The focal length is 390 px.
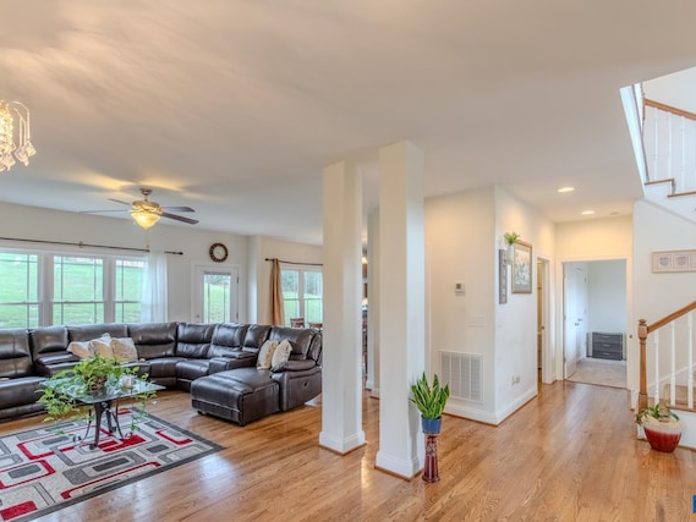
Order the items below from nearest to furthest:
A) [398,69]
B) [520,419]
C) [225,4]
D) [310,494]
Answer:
[225,4], [398,69], [310,494], [520,419]

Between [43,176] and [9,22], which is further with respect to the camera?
[43,176]

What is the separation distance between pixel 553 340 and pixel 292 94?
5.75 m

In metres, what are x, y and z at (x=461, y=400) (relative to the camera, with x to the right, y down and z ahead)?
(1.30, 1.60, 4.45)

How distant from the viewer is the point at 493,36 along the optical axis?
1.77 m

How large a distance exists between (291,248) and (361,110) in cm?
686

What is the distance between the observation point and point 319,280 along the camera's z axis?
9.95 m

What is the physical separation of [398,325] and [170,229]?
18.7 ft

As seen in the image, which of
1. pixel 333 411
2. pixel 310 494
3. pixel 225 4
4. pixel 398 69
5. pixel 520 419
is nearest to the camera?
pixel 225 4

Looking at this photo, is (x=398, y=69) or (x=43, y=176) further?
(x=43, y=176)

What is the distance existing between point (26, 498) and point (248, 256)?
606cm

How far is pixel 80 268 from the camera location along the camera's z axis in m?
6.31

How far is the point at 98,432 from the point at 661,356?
626 cm

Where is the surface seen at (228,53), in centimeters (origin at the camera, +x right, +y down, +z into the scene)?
(-59, -102, 193)

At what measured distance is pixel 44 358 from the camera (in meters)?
5.14

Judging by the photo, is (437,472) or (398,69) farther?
(437,472)

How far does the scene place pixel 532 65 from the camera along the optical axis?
200cm

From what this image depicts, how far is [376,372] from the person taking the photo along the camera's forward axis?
538 centimetres

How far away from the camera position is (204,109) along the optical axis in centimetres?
257

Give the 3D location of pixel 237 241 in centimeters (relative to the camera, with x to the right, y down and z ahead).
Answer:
(-235, -42, 846)

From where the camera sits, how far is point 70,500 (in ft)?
8.93

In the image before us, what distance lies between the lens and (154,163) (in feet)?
12.2

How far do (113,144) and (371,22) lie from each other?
2.52m
